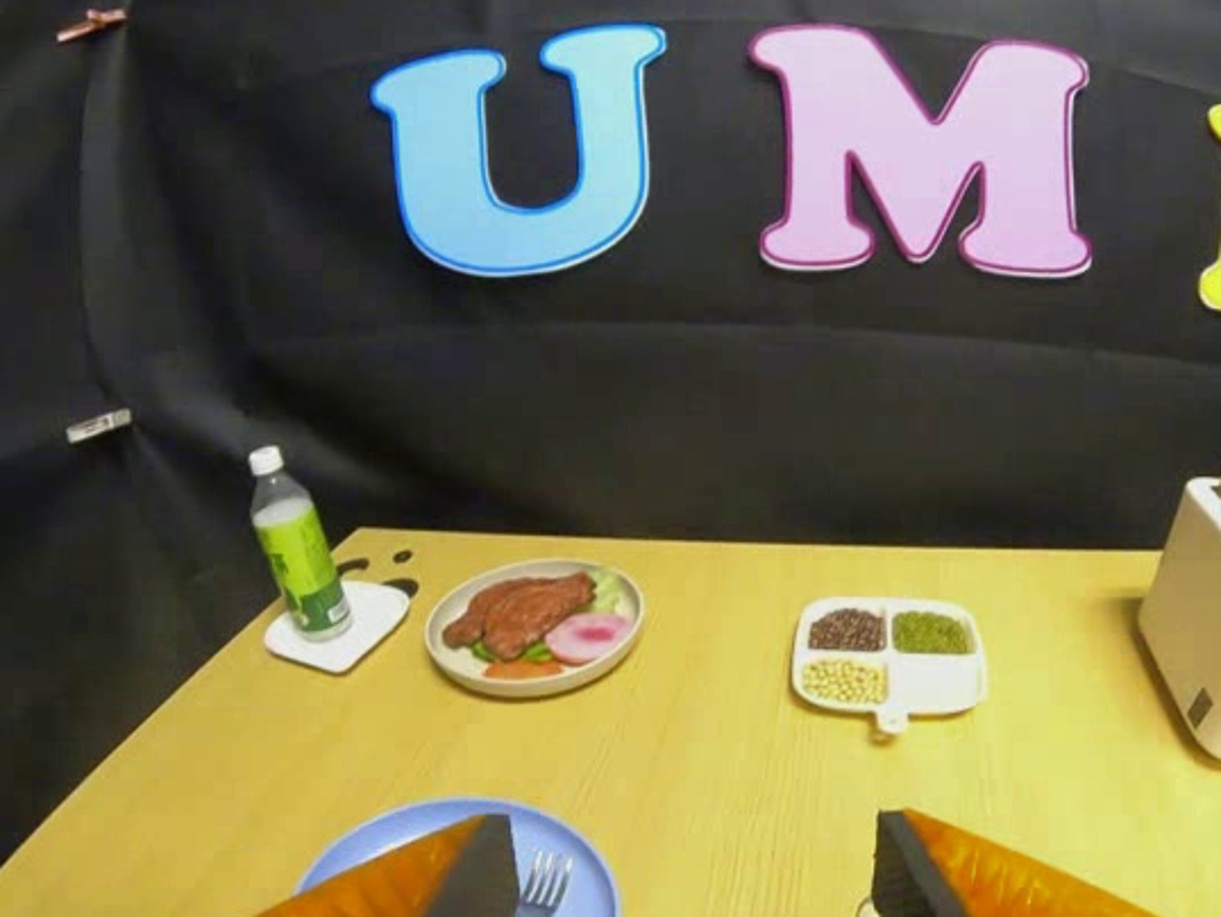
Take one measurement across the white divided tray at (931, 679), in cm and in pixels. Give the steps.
Real size ≈ 16.4 cm
Edge pixels: (790, 666), (986, 666)
Size in pixels = 986 - 790 = 196 px
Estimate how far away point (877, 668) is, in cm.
58.4
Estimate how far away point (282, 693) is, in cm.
60.6
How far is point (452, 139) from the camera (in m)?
0.679
